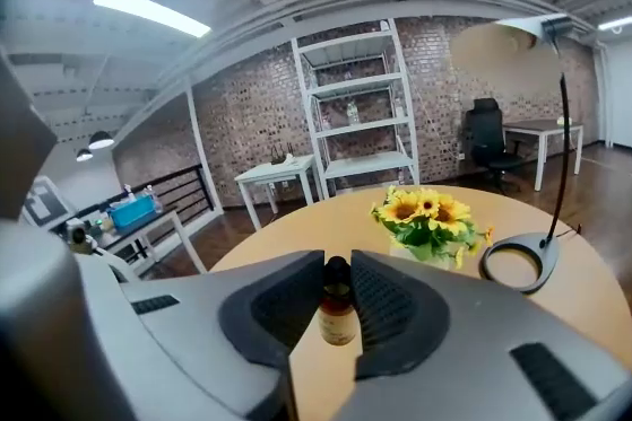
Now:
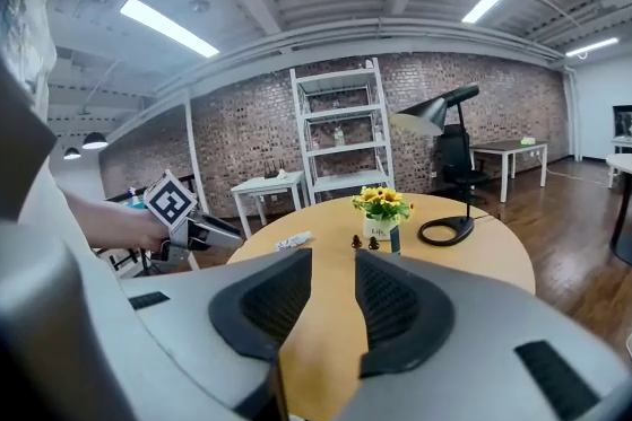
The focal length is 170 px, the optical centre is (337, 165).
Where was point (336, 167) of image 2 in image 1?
[351, 149]
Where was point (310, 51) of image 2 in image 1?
[315, 20]
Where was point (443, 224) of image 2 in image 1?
[516, 246]
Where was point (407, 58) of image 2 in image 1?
[427, 22]
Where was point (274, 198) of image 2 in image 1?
[284, 184]
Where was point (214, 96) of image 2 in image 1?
[215, 80]
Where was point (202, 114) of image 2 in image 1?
[205, 100]
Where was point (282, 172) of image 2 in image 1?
[289, 156]
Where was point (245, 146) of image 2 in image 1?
[251, 130]
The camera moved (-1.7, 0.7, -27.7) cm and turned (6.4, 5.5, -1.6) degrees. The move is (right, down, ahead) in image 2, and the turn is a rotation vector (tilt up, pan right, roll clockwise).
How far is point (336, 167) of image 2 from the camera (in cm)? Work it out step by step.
Match in image 1: (351, 149)
Lens distortion: small
With the camera's turn undone = (351, 149) rotated by (-6.4, -5.5, 1.6) degrees = (335, 168)
Shift in x = 335 - 336 = -1 px, too small to triangulate
Depth by eye ≈ 257.8 cm
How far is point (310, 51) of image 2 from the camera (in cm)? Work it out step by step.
Match in image 1: (315, 20)
Lens distortion: too large to triangulate
Depth by eye ≈ 236.0 cm
